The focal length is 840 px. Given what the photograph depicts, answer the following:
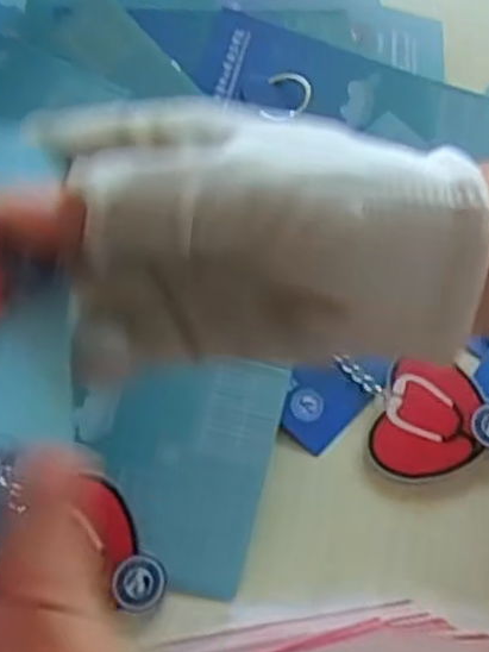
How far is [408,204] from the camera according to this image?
203 mm

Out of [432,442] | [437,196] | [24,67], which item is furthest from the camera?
[24,67]

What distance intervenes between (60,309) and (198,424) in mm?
109

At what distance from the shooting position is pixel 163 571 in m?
0.289

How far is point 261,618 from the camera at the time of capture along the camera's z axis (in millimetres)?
282

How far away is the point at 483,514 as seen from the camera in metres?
0.299

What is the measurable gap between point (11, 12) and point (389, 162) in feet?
0.811

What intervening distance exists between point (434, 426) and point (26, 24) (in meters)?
0.240

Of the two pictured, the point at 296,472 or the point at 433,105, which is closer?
the point at 296,472

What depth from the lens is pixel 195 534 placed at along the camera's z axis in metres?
0.293

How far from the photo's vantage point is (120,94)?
1.126ft

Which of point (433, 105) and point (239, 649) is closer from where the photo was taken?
point (239, 649)

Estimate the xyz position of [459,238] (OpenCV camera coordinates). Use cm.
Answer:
(5.5, -2.2, 20.9)

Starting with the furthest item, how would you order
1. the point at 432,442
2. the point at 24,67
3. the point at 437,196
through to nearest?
the point at 24,67 → the point at 432,442 → the point at 437,196

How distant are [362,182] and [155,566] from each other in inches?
6.14

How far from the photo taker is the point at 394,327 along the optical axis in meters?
0.224

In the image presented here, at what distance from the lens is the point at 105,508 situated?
0.295 metres

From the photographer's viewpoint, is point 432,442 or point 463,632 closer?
point 463,632

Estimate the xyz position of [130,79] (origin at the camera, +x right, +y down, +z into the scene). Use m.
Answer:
(-0.046, -0.101, 0.343)

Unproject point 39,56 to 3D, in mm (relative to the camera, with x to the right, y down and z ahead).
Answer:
(-85, -112, 353)

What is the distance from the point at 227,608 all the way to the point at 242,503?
0.111 ft

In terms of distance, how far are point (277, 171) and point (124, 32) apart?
7.25 inches

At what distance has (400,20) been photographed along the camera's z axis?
41.6 centimetres
